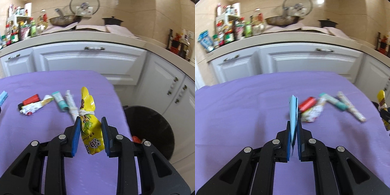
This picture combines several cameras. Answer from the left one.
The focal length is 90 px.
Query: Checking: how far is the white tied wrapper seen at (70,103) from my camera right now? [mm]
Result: 215mm
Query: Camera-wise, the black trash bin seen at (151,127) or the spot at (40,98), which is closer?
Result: The spot at (40,98)
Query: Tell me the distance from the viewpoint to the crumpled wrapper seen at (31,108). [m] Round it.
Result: 0.18m
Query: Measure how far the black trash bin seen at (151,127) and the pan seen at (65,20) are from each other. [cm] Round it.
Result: 90cm
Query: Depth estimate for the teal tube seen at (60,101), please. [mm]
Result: 220mm
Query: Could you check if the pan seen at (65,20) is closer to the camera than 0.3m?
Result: No
